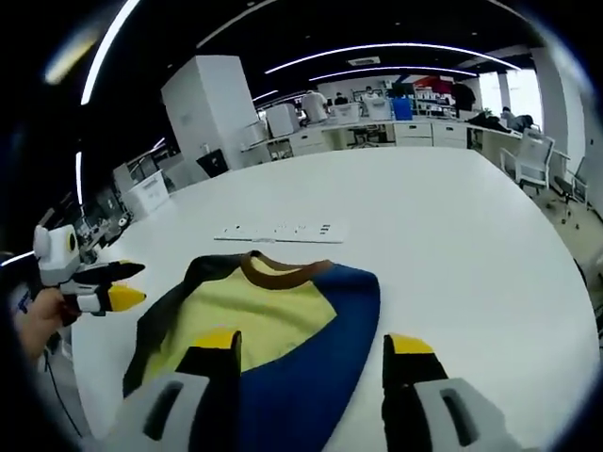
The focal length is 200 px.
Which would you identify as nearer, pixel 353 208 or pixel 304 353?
pixel 304 353

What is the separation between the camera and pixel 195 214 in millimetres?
602

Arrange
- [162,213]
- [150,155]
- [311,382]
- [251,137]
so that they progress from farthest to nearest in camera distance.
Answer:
[150,155]
[251,137]
[162,213]
[311,382]

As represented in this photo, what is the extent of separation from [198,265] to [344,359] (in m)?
0.280

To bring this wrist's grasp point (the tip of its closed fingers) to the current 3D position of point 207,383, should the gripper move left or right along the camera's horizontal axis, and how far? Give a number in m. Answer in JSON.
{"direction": "left", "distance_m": 0.049}

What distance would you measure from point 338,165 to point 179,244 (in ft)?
1.733

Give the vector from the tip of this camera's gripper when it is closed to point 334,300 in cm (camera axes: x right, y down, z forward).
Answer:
(1.6, 0.7, 7.6)

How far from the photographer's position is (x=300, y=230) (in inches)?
13.53

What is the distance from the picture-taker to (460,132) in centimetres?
130.9

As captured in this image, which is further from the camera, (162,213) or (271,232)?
(162,213)

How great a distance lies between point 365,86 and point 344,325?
253.86 inches

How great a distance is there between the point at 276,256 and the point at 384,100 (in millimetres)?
2095

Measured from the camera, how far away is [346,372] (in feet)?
0.456

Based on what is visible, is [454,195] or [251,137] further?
[251,137]

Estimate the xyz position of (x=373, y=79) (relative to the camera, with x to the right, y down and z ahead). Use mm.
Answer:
(1873, -4749, 4110)

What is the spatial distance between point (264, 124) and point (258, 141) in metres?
0.239

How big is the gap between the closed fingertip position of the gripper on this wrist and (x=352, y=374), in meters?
0.061

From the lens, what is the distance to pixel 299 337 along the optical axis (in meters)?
0.180

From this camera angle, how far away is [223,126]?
2.150m

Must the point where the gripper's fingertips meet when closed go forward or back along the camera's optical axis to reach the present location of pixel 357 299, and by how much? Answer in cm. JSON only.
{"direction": "forward", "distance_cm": 6.9}

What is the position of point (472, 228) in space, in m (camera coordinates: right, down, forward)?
(0.258, -0.022, 0.235)

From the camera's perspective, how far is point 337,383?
0.432ft

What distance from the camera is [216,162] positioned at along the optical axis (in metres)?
2.218

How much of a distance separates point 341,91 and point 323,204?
6.240m

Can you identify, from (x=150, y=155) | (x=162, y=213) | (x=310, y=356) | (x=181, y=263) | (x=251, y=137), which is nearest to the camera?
(x=310, y=356)

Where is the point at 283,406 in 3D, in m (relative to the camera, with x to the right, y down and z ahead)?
(-0.022, 0.136, 0.121)

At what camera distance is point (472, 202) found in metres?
0.284
